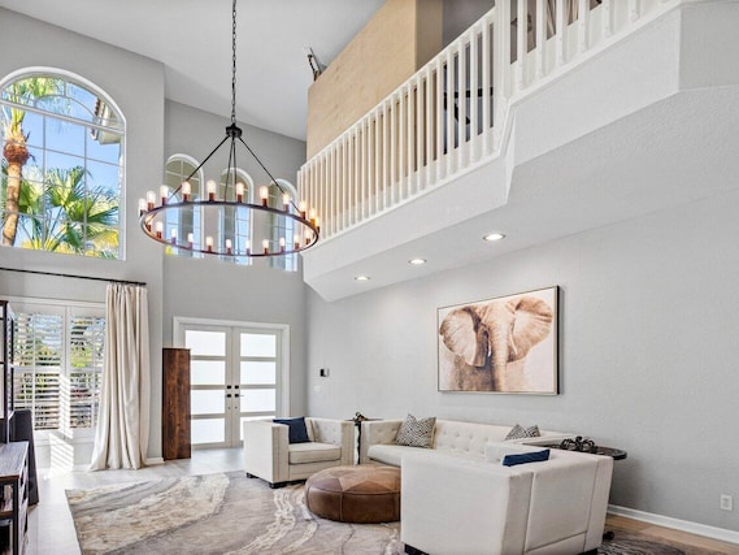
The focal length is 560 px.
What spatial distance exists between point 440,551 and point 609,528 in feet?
5.57

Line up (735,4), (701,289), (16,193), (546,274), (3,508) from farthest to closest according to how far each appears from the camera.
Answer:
(16,193) → (546,274) → (701,289) → (3,508) → (735,4)

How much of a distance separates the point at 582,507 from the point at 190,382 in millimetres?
6123

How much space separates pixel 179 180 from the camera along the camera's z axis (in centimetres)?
889

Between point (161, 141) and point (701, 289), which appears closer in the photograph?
point (701, 289)

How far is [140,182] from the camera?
778 cm

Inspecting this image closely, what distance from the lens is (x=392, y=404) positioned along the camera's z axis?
774 centimetres

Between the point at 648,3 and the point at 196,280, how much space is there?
7.17 m

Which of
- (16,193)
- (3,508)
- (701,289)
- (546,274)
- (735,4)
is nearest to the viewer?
(735,4)

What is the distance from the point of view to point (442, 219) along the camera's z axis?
5.25 metres

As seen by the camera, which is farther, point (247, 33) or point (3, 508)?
point (247, 33)

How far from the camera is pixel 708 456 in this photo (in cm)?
431

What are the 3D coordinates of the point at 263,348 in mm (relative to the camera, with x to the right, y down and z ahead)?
(-1821, 1220, 9533)

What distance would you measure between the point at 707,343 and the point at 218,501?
14.6ft

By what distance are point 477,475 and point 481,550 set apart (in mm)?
430

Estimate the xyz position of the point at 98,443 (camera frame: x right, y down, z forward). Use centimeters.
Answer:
(-344, 211, 702)

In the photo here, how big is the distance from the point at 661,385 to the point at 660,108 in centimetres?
247

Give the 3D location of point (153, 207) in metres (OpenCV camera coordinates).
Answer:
(-1.74, -0.57, 4.49)

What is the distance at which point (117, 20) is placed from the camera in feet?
23.3

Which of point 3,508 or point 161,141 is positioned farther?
point 161,141

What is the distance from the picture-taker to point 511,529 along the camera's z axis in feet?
10.9

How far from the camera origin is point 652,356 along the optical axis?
187 inches

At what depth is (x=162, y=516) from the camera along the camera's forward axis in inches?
189
